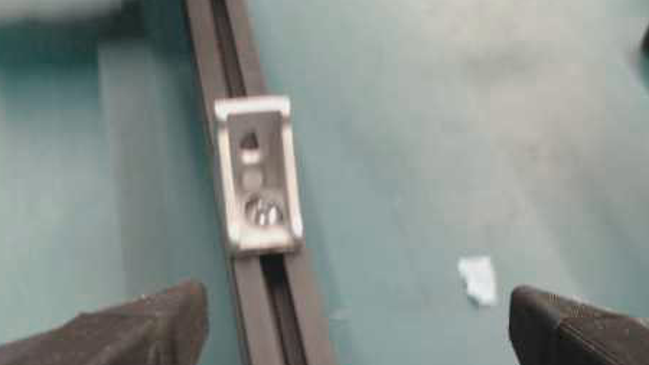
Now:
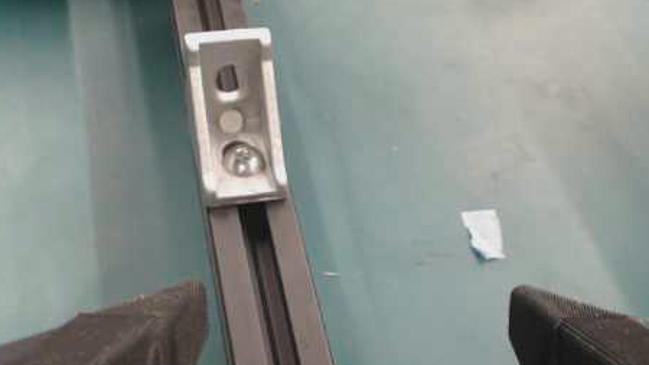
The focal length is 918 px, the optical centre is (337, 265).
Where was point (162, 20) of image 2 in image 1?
[184, 84]
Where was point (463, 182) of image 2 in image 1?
[460, 234]
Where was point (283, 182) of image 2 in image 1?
[299, 235]
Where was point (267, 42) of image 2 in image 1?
[287, 112]
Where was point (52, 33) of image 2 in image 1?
[86, 93]
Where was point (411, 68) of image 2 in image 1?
[413, 129]
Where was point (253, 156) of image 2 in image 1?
[272, 211]
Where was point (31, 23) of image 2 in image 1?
[64, 85]
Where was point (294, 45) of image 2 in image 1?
[306, 107]
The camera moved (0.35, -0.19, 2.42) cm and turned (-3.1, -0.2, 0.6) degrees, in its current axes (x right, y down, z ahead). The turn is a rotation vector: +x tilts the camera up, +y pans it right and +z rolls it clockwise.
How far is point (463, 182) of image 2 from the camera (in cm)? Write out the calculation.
Match in image 1: (460, 234)
Lens distortion: small
Without the rotation = (460, 234) rotated by (3.1, 0.2, -0.6) degrees = (463, 183)
Disparity in y = 183 - 182 = 1 px, too small to triangulate
Depth by eye ≈ 27.1 cm
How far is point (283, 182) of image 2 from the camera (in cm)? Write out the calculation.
Match in image 1: (299, 235)
Lens distortion: small
Without the rotation = (299, 235) rotated by (3.1, 0.2, -0.6) degrees = (302, 186)
Disparity in x = 302 - 283 = 19 px
Pixels from centre = 302 - 337 = -35 px
Depth = (focal length * move right - pixels from centre * move ahead) / disparity = (918 * 0.35 - (-35) * 2.42) / 19 = (321.3 - (-84.7)) / 19 = 406 / 19 = 21.4 cm
